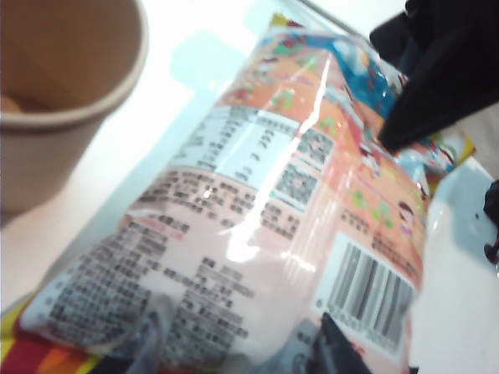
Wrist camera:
Horizontally speaking, is the beige box @ <59, 73> right of the tool tip?
[1] No [2] Yes
[1] No
How far in the gripper's pointing direction does the beige box @ <59, 73> lie beyond the fingertips?
[1] 18cm [2] 10cm
[2] 10cm
